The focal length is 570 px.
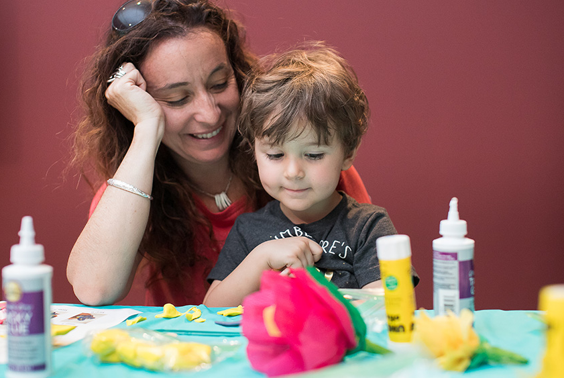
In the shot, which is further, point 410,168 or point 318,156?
point 410,168

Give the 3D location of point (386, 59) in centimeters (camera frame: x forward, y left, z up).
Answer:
(216, -39, 48)

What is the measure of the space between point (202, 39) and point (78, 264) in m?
0.57

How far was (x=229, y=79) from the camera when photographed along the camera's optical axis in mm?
1379

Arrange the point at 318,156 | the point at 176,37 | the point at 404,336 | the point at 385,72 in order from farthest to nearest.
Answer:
the point at 385,72, the point at 176,37, the point at 318,156, the point at 404,336

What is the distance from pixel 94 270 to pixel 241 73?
61 cm

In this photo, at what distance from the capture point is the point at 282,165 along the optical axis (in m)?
1.12

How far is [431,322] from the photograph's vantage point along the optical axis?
655 mm

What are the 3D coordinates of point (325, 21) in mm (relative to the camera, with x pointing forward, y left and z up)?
(2187, -165, 633)

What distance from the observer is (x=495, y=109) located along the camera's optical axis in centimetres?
212

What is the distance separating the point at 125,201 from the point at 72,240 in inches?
50.1

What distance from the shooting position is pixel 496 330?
819mm

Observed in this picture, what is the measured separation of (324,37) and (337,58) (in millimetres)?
963

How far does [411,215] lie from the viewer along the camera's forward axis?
2.19 m

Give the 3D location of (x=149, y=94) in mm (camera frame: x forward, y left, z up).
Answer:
(1342, 311, 222)

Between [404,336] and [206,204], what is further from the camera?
[206,204]

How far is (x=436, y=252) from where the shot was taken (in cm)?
78

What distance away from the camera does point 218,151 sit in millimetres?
1392

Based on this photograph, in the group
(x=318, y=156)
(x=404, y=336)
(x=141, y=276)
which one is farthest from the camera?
(x=141, y=276)

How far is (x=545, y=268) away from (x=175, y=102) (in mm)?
1550

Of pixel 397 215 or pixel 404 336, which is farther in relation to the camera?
pixel 397 215

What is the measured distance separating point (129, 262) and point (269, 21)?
4.38 feet

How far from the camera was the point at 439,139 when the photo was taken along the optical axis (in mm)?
2159
